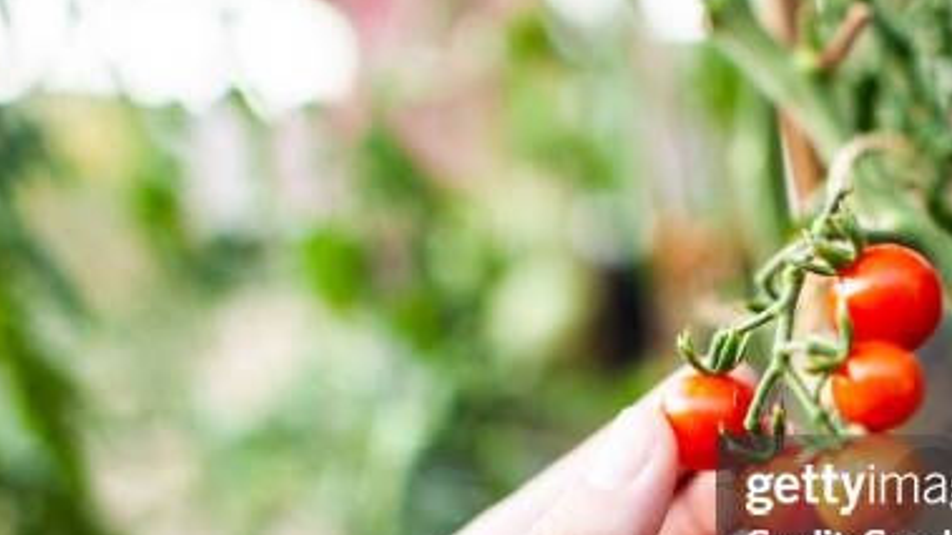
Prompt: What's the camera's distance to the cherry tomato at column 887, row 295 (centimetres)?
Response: Its depth is about 27.8 centimetres.

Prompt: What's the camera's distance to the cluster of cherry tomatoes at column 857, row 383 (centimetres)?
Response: Its depth is about 27.9 centimetres.

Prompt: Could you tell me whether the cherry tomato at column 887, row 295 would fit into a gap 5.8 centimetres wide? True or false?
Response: True

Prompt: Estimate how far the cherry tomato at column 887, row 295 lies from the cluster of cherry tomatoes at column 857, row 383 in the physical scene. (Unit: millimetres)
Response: roughly 19 millimetres

